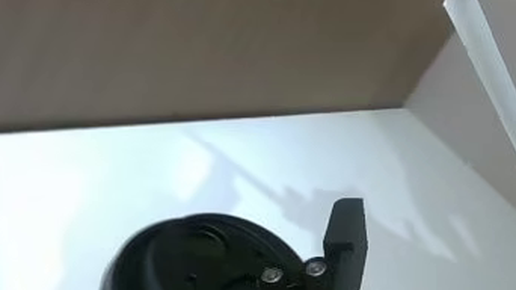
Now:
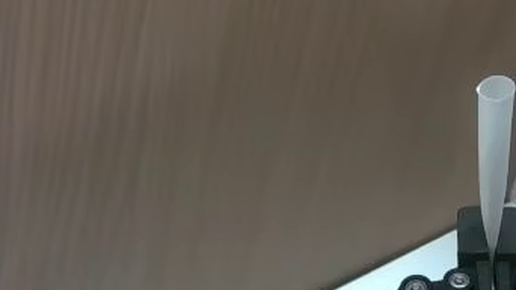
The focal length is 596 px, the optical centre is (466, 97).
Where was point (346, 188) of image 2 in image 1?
[253, 10]
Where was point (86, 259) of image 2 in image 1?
out of view
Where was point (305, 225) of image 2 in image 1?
[198, 32]
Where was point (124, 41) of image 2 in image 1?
out of view
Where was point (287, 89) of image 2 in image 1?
out of view
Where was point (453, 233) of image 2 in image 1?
[341, 114]
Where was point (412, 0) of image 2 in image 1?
out of view
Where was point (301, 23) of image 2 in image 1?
out of view
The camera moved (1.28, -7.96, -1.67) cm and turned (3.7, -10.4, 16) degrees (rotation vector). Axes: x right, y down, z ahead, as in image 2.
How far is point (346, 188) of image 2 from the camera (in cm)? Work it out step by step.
Same point in image 1: (253, 10)
Lens distortion: small
Without the rotation = (253, 10) rotated by (-3.7, 10.4, -16) degrees = (359, 96)
Parallax in y = 96 - 188 = -92 px
Pixels from centre = 96 - 97 = -1 px
Depth = (focal length * move down - pixels from centre * move ahead) / parallax = (596 * (-7.96) - (-1) * (-1.67)) / (-92) = (-4744.16 - 1.67) / (-92) = -4745.83 / (-92) = 51.6 cm
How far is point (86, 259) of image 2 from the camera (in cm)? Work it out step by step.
Same point in image 1: out of view, so can't triangulate
Depth by eye: about 33.5 cm
